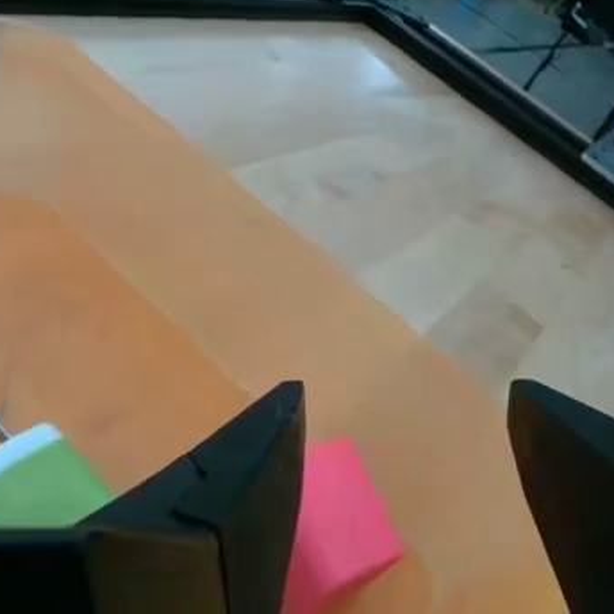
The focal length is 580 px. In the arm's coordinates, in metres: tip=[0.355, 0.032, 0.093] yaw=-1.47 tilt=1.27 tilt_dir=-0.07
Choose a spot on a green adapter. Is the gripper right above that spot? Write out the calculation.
Green adapter: pixel (27, 481)
Spot straight below the gripper: (222, 601)
Offset right in the image ≈ -0.060 m
Offset up in the image ≈ 0.005 m
Image right, in the arm's axes = (cos(yaw), sin(yaw)) = (cos(-1.47), sin(-1.47)) = (0.101, -0.995)
Image up, in the arm's axes = (-sin(yaw), cos(yaw)) = (0.995, 0.101)
Move = offset right × image right + offset up × image up = -0.060 × (0.101, -0.995) + 0.005 × (0.995, 0.101) = (-0.001, 0.060) m
Target = tip + move = (0.355, 0.032) + (-0.001, 0.060) = (0.354, 0.092) m
Length of the move = √((-0.001)² + 0.060²) = 0.060 m
Lined up (within 0.02 m)? 0.060 ≥ 0.02, so no
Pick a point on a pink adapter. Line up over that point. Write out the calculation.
Pink adapter: pixel (338, 514)
Spot straight below the gripper: (222, 601)
Offset right in the image ≈ 0.018 m
Offset up in the image ≈ 0.013 m
Image right, in the arm's axes = (cos(yaw), sin(yaw)) = (cos(-1.47), sin(-1.47)) = (0.101, -0.995)
Image up, in the arm's axes = (-sin(yaw), cos(yaw)) = (0.995, 0.101)
Move = offset right × image right + offset up × image up = 0.018 × (0.101, -0.995) + 0.013 × (0.995, 0.101) = (0.015, -0.017) m
Target = tip + move = (0.355, 0.032) + (0.015, -0.017) = (0.370, 0.015) m
Length of the move = √(0.015² + (-0.017)²) = 0.023 m
Lined up before the move (within 0.02 m)? 0.023 ≥ 0.02, so no
